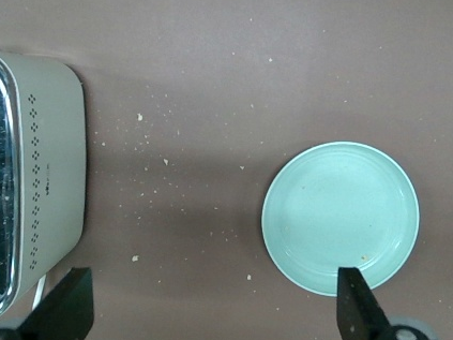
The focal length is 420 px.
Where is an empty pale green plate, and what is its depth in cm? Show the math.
Pixel: (341, 217)
Endpoints: (263, 234), (418, 201)
Apparent span = √((418 − 263)² + (234 − 201)²) = 158 px
True span ≈ 20.1 cm
Depth = focal length × true span / apparent span = 420 × 20.1 / 158 = 53.4 cm
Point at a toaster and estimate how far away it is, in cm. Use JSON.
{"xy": [36, 180], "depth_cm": 39.0}
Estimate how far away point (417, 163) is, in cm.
54.0
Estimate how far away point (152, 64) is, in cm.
52.8
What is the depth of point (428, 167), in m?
0.540
